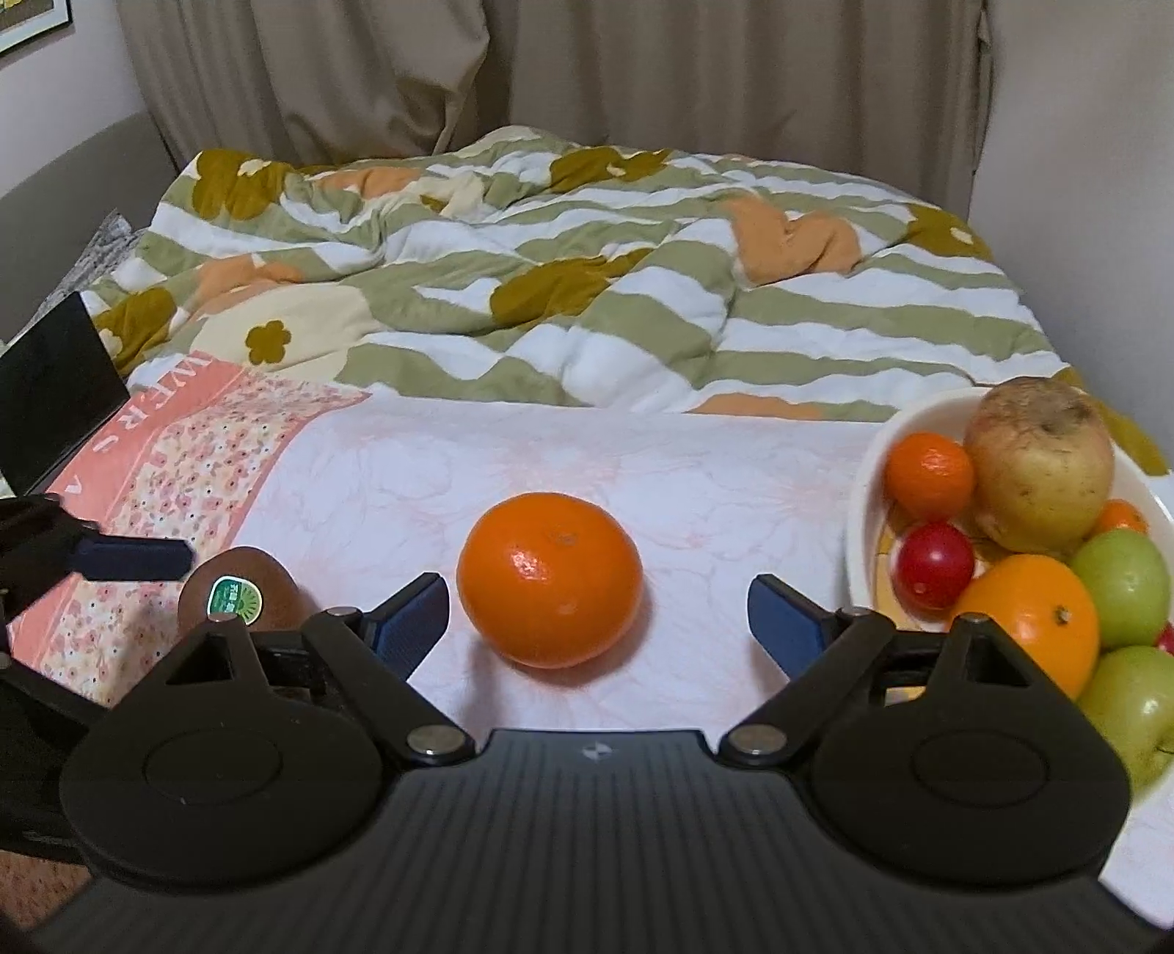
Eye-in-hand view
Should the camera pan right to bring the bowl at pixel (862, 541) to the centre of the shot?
yes
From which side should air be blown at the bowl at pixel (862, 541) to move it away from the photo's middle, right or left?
left
